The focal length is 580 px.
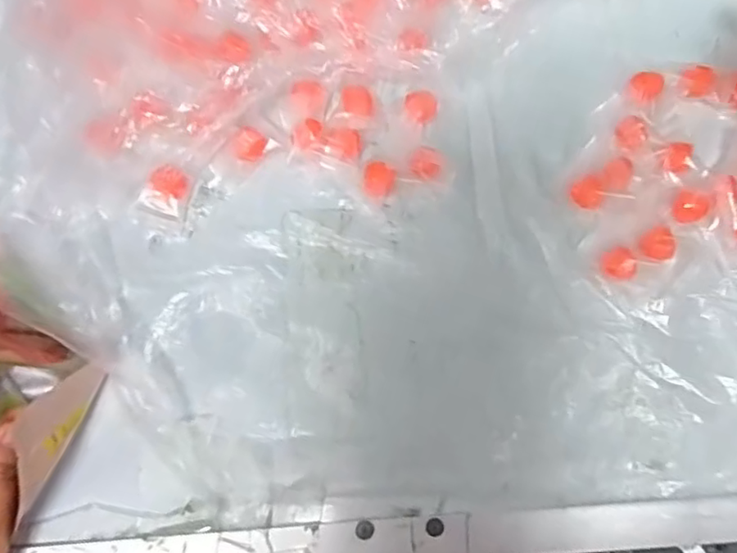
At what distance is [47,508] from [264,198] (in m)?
0.215

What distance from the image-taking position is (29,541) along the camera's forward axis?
0.352 m

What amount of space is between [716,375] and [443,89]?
242 mm

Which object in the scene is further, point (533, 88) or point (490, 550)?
point (533, 88)

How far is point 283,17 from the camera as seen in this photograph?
1.192 feet

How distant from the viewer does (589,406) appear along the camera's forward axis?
0.332 meters

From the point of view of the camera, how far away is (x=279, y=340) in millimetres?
357

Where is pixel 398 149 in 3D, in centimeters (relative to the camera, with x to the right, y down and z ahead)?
(2.0, -8.2, 37.1)

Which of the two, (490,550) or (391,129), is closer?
(490,550)

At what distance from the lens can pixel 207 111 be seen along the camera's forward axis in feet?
1.092

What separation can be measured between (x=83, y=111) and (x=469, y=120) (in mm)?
232

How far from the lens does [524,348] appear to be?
34.1 centimetres

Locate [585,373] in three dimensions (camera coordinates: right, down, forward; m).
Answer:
(0.129, 0.058, 0.335)

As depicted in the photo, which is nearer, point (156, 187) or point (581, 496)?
point (581, 496)

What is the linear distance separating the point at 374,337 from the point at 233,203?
125 mm

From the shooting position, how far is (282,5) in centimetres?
36.1

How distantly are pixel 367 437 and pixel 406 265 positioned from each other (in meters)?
0.103

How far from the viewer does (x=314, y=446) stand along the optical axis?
13.52 inches

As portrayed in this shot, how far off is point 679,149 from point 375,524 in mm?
289

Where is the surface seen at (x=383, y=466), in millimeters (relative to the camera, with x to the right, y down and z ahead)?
(10, 109, 339)

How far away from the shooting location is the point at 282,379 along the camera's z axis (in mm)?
352
